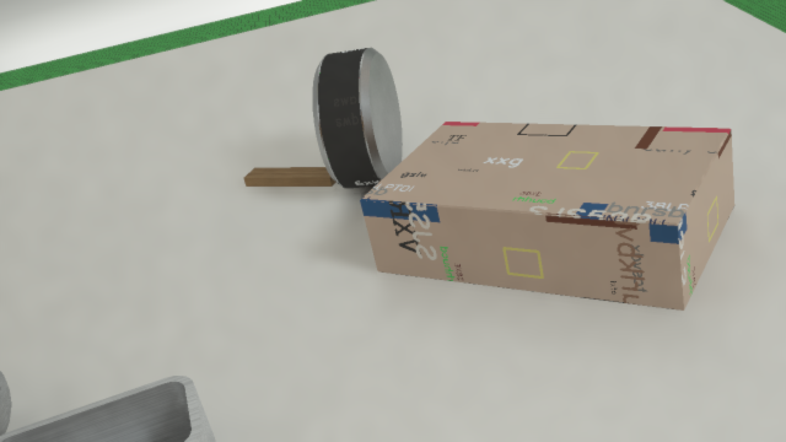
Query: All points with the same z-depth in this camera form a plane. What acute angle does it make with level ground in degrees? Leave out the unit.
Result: 63
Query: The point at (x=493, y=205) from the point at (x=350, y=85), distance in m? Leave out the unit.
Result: 0.145
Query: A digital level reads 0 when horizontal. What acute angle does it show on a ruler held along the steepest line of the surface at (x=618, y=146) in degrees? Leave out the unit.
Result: 0
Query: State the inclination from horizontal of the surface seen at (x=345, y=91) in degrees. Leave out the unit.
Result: 45
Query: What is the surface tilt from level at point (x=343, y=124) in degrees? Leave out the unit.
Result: 71
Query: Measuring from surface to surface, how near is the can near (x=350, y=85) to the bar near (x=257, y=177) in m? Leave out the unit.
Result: 0.007
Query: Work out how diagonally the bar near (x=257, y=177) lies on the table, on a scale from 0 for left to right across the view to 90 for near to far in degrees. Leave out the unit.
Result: 24
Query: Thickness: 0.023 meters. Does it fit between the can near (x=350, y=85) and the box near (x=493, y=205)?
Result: yes
